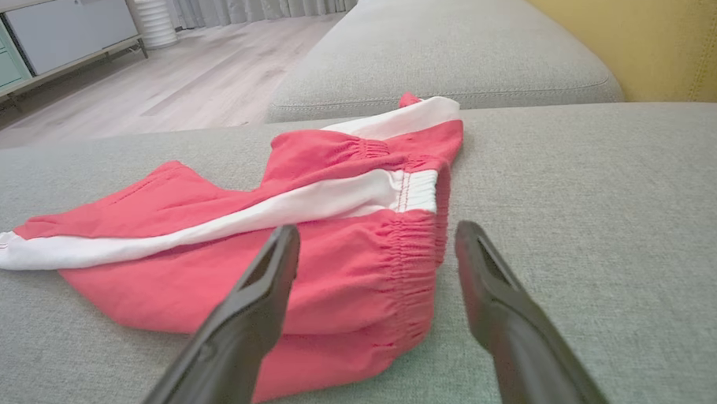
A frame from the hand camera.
[request] Depth of the surface at (61, 208) from the viewer? (in m) Roughly is fine. Tell me briefly.
[reply] That's 0.31 meters.
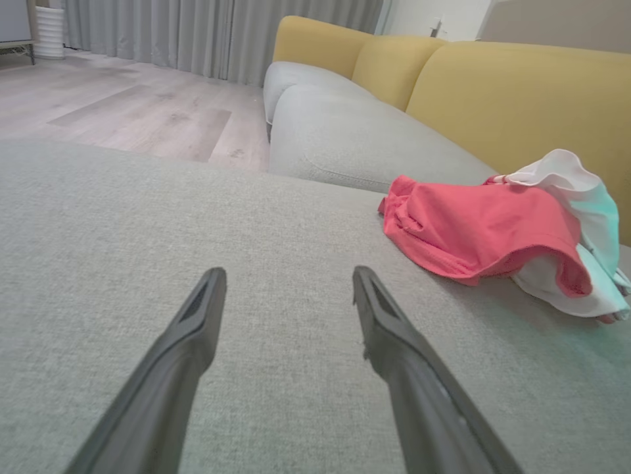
[request] Depth of the surface at (45, 99) from the viewer? (in m) Roughly is fine. Tell me briefly.
[reply] That's 1.56 meters.
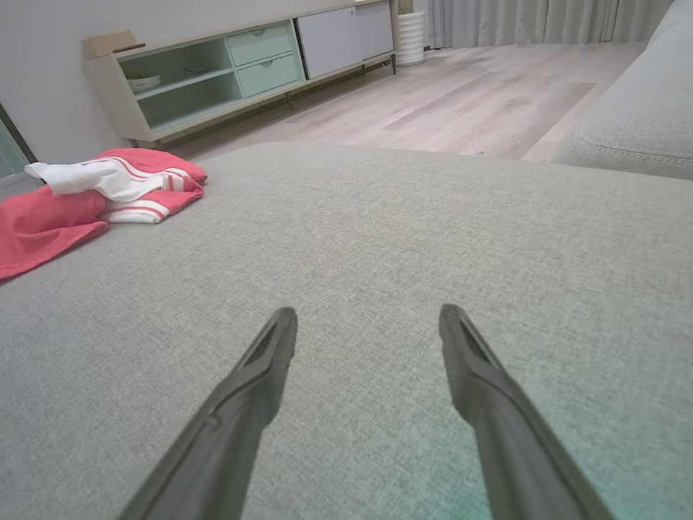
[request] Depth of the surface at (14, 406) from the viewer? (in m) Roughly is fine. Tell me briefly.
[reply] That's 0.19 meters.
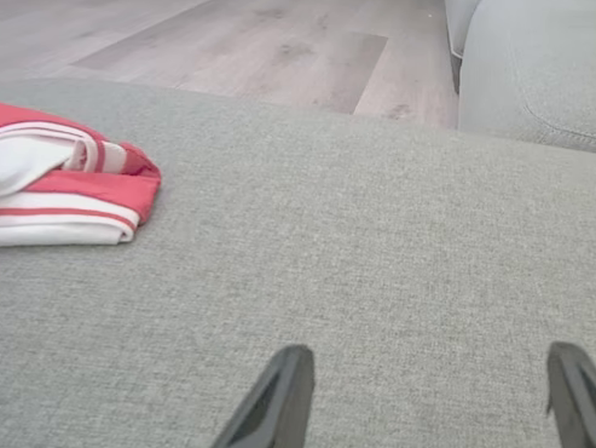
[request] Depth of the surface at (594, 260) from the viewer? (in m) Roughly is fine. Tell me briefly.
[reply] That's 0.25 meters.
